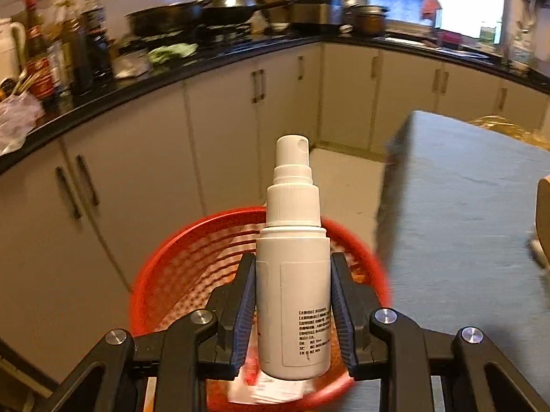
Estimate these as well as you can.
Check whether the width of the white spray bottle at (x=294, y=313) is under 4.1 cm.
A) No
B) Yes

B

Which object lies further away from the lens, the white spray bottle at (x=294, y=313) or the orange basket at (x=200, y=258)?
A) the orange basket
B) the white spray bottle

A

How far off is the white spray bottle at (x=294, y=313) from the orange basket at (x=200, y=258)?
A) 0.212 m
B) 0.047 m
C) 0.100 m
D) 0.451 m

A

